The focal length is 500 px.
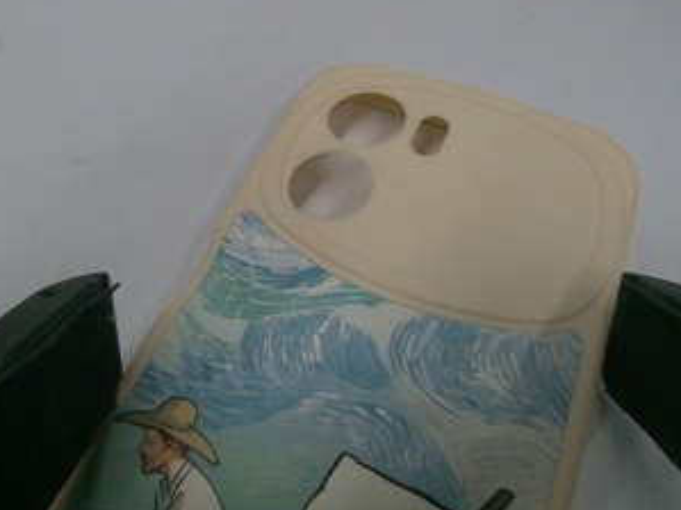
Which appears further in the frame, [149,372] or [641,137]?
[641,137]

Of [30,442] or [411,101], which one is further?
[411,101]

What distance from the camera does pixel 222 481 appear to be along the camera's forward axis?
0.265 ft

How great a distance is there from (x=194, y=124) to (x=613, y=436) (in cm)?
12.2

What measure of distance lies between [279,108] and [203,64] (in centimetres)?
2.9

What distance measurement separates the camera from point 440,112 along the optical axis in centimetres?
11.9

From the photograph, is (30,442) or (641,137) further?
(641,137)

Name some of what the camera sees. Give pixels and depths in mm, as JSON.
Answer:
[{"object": "case", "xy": [440, 285], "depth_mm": 98}]

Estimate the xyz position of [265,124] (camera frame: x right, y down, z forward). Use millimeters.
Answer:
(-21, -36, 133)

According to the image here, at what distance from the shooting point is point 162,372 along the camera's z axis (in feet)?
0.294

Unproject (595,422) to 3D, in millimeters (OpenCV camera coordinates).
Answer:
(49, 33, 98)

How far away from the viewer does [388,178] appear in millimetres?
109

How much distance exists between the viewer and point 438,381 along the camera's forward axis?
0.292ft

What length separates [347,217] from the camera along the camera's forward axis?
4.14 inches

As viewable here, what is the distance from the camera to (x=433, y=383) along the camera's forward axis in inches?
3.50

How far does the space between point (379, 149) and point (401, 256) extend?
1.09 inches

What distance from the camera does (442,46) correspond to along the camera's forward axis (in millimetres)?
146
